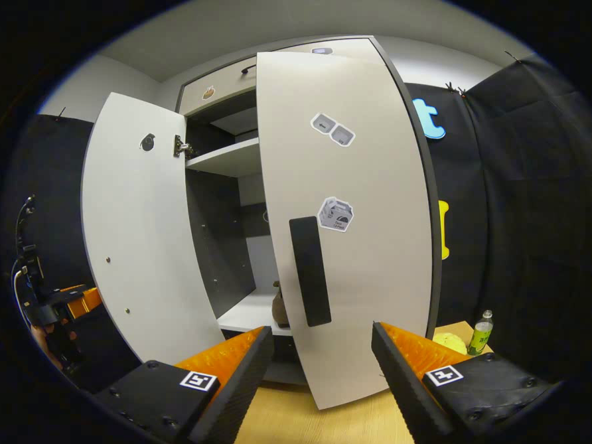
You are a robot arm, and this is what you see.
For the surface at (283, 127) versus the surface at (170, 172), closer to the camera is the surface at (283, 127).
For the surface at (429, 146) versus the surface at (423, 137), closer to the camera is the surface at (423, 137).
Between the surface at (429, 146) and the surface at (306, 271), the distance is 37.7 inches.
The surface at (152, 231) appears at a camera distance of 13.2 inches.
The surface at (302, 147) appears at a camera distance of 12.4 inches.
